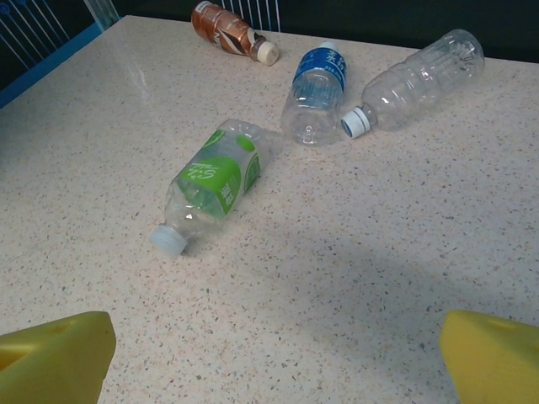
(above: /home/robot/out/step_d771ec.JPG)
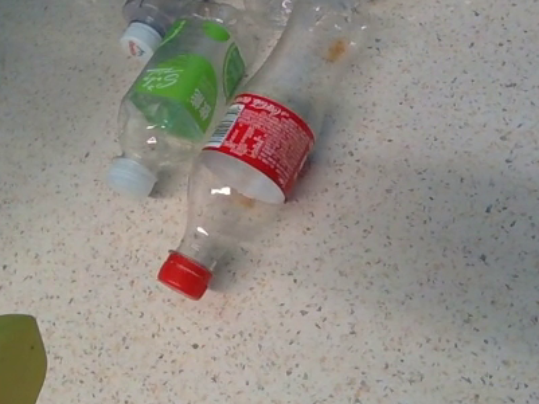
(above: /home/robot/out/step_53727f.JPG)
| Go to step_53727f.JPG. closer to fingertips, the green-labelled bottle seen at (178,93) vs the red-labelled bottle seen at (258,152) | the red-labelled bottle |
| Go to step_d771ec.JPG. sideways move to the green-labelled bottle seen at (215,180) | left by 5.6 cm |
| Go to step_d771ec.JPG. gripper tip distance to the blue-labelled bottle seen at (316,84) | 33.8 cm |
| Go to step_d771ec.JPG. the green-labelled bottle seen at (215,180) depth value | 31.6 cm |
